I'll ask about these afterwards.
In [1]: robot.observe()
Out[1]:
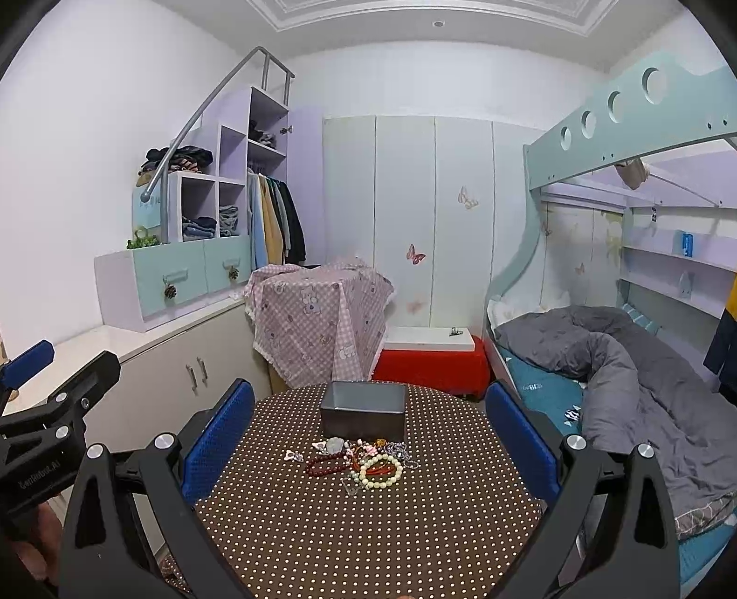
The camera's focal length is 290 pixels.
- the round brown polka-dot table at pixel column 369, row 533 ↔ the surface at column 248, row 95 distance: 1.9m
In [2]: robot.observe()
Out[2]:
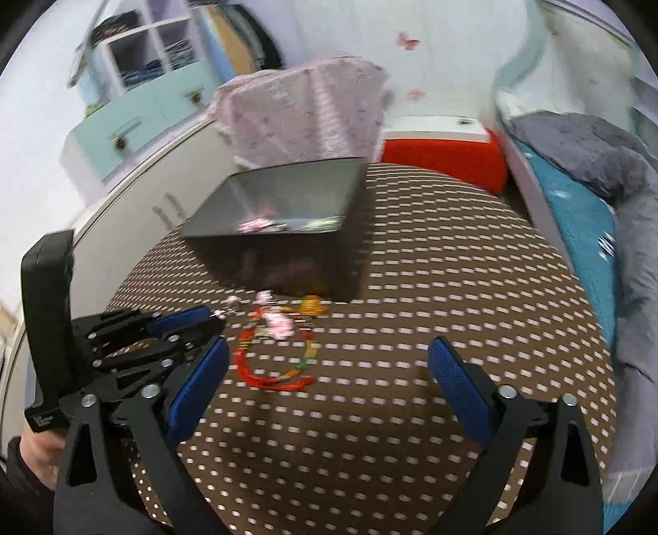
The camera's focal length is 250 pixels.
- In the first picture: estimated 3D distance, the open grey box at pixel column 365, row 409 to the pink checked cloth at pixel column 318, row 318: 0.9m
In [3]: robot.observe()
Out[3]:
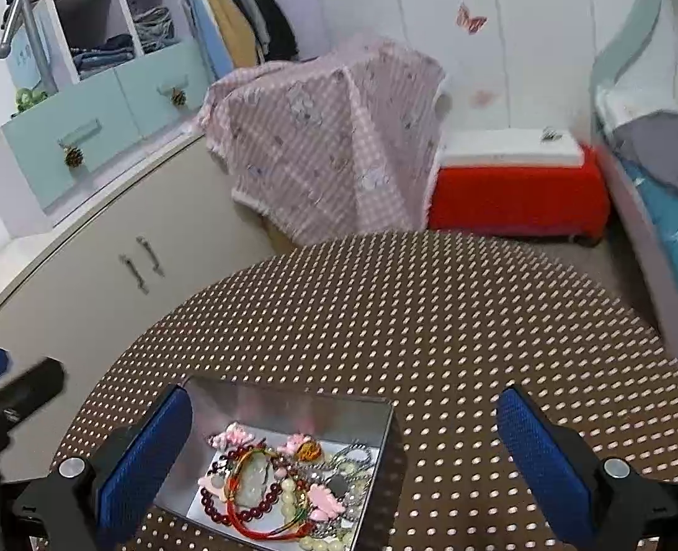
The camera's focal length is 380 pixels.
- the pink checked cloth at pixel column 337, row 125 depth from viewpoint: 1.0m
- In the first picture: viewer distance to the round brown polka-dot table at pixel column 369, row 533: 0.3m
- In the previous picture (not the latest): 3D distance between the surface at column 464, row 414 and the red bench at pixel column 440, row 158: 1.3m
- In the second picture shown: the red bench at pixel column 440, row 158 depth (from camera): 1.1m
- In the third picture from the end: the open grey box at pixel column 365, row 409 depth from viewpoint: 0.4m
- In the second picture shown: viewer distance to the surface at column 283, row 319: 0.2m
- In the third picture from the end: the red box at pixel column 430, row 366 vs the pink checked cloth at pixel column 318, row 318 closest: the pink checked cloth
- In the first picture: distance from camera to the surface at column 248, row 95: 1.2m
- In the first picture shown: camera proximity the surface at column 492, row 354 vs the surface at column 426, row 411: the surface at column 426, row 411
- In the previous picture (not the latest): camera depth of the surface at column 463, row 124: 1.1m
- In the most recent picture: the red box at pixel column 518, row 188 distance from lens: 1.3m
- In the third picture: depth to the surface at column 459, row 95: 1.5m
